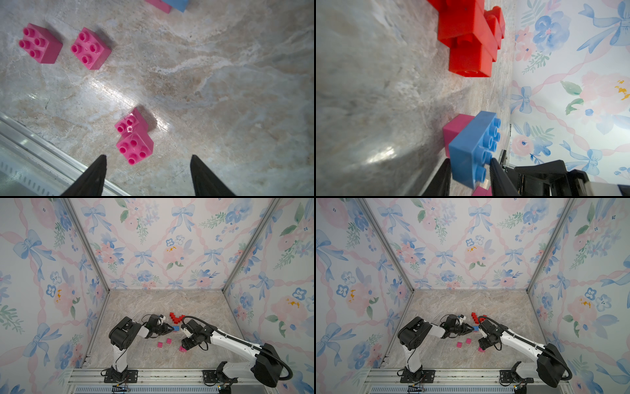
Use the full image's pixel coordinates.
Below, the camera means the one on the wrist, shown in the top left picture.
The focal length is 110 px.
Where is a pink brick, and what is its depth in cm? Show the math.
Position in the image: (134, 147)
Endpoints: (123, 155), (148, 136)
Apparent span = √((148 − 123)² + (155 − 136)²) = 31 px
True span ≈ 3.5 cm
Depth = focal length × true span ÷ apparent span = 110 × 3.5 ÷ 31 = 12.4 cm
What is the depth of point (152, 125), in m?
0.158
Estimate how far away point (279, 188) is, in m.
0.151
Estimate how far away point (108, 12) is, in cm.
13.3
